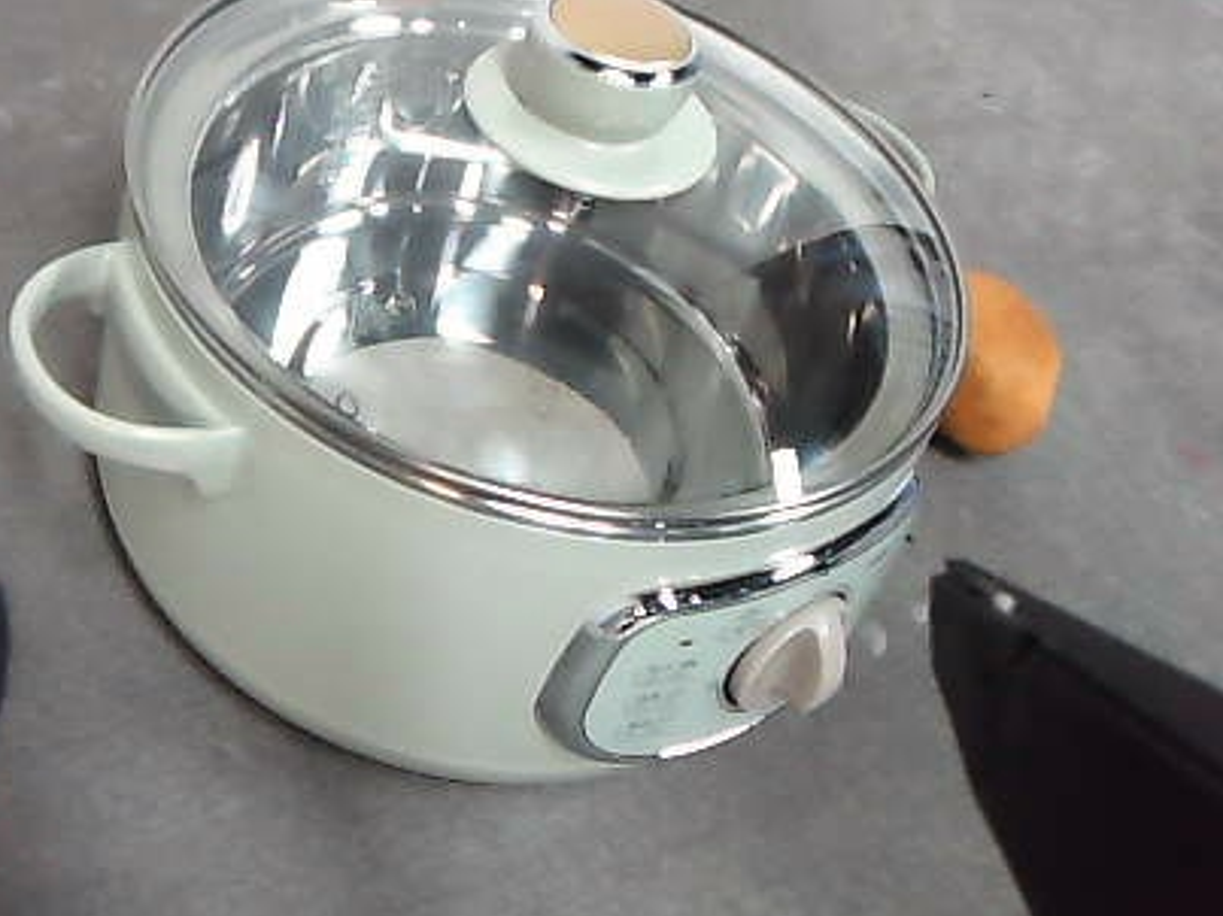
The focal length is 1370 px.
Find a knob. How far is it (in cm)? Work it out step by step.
Pixel: (796, 659)
Endpoints: (741, 655), (845, 655)
Span in the image = 845 - 741 = 104 px
True span ≈ 2.7 cm
Depth = focal length × true span / span in the image = 1370 × 2.7 / 104 = 35.6 cm
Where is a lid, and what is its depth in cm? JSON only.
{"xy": [620, 326], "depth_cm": 48.9}
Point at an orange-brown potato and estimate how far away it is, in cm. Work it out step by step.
Pixel: (999, 410)
Endpoints: (991, 453), (1020, 292)
Span in the image = √((1020 - 991)² + (453 - 292)²) = 164 px
True span ≈ 6.5 cm
Depth = focal length × true span / span in the image = 1370 × 6.5 / 164 = 54.3 cm
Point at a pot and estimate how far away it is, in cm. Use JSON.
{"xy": [532, 319], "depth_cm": 50.4}
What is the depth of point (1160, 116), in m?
0.789
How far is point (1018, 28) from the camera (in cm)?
83.1
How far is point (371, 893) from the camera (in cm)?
37.9
